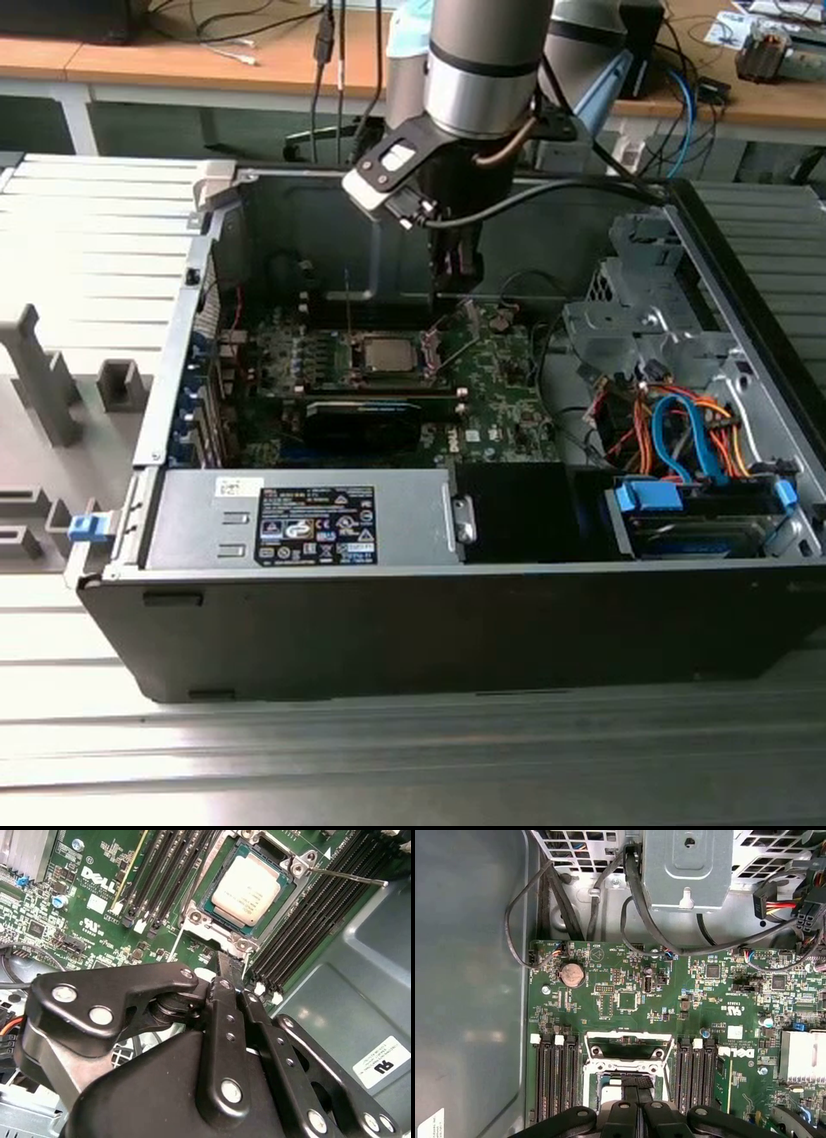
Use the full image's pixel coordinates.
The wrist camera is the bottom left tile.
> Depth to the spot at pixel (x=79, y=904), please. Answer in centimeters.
20.0 centimeters
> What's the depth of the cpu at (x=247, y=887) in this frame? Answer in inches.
7.5 inches
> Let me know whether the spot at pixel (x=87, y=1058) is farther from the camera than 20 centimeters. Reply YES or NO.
NO
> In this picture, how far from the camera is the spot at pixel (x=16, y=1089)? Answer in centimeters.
19.3 centimeters
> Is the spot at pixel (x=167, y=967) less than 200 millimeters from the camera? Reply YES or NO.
YES
